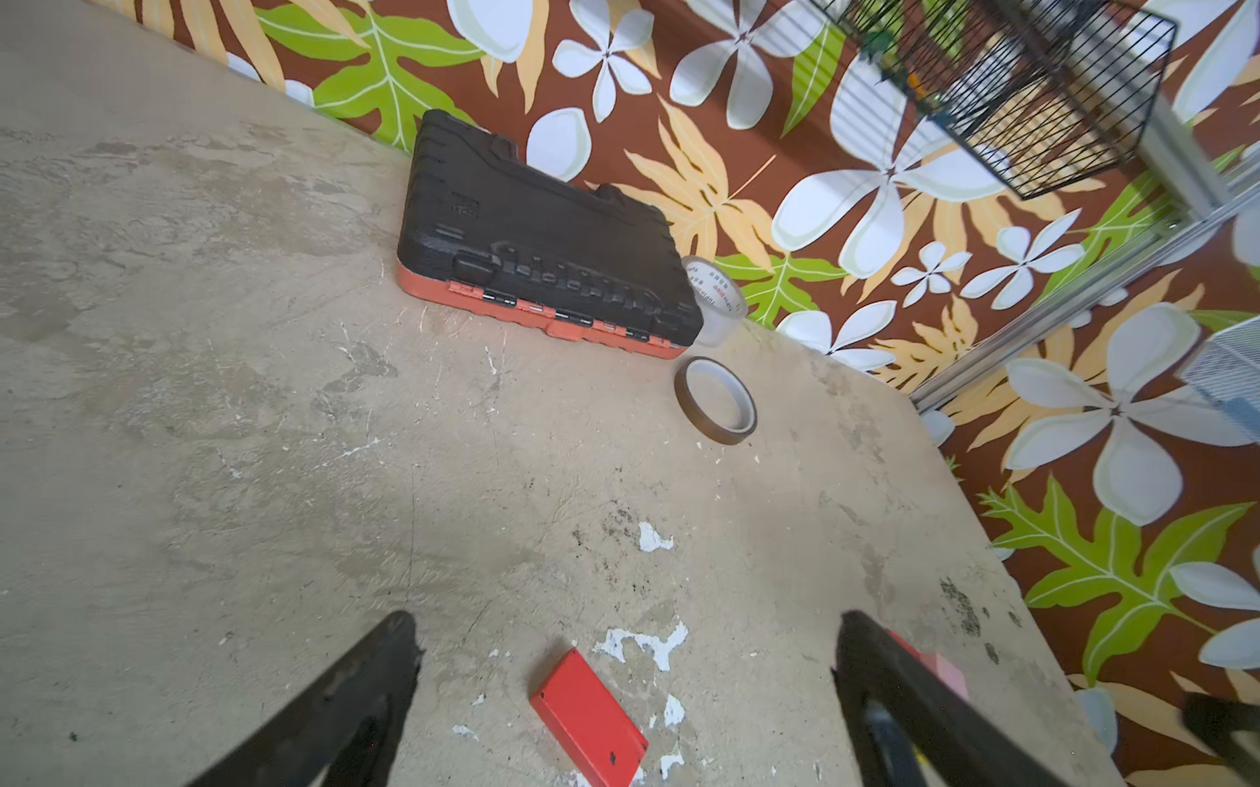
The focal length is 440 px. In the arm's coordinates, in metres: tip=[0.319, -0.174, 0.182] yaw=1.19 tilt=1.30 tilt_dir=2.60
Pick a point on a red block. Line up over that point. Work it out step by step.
Red block: pixel (588, 723)
Where the gripper would land: (434, 761)
Gap right in the image: about 0.068 m
Gap up in the image: about 0.016 m
Image right, in the arm's axes = (cos(yaw), sin(yaw)) = (cos(1.19), sin(1.19)) = (0.372, 0.928)
Image up, in the arm's axes = (-sin(yaw), cos(yaw)) = (-0.928, 0.372)
Move = gap right * image right + gap up * image up = 0.068 * (0.372, 0.928) + 0.016 * (-0.928, 0.372) = (0.010, 0.069) m
New position = tip + move = (0.319, -0.174) + (0.010, 0.069) = (0.329, -0.105) m
Distance to move = sqrt(0.010^2 + 0.069^2) = 0.070 m
Lined up before moving (within 0.02 m)? 0.070 >= 0.02, so no
